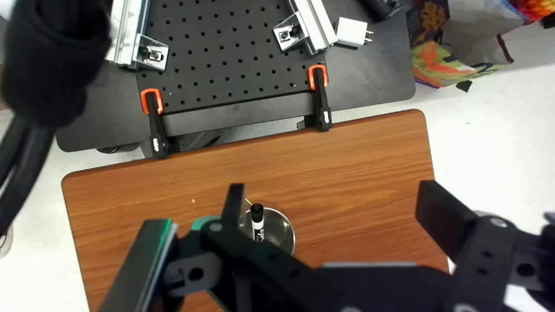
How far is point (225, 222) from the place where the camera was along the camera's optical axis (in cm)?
12.4

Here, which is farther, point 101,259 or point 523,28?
point 523,28

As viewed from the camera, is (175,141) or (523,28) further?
(523,28)

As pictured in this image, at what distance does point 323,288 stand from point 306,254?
1.576 feet

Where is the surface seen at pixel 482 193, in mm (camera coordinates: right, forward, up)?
(903, 1405, -162)

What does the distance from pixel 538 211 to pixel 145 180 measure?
168.3 centimetres

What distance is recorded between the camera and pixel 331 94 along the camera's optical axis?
0.548m

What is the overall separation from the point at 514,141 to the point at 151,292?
1.712 meters

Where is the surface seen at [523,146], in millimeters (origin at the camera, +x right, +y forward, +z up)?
(1092, 1415, 47)

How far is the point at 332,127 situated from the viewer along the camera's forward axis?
1.753 ft

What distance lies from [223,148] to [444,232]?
411mm

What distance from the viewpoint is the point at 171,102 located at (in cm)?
51.1

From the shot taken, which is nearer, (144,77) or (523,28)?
(144,77)

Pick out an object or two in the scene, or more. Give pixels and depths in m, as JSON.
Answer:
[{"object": "pot", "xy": [279, 226], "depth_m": 0.520}, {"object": "table", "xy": [347, 160], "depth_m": 0.538}, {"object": "marker", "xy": [256, 216], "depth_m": 0.484}, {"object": "black perforated bench", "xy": [221, 56], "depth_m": 0.517}]

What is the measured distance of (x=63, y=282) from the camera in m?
1.208

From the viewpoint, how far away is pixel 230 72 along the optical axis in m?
0.520

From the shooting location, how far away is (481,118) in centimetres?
139.4

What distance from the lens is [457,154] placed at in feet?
4.563
